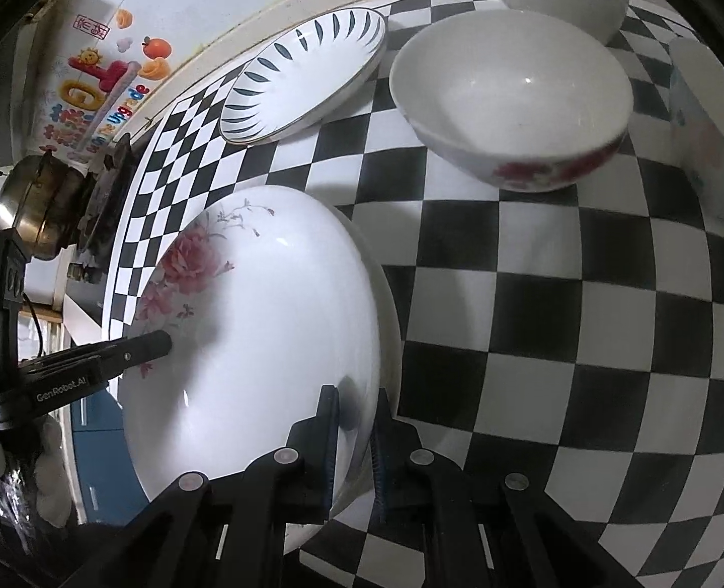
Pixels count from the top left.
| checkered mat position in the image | (554, 327) |
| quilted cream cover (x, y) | Quilted cream cover not found. |
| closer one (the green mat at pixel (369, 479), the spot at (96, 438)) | Not in this picture. |
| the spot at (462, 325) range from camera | 0.148 metres. |
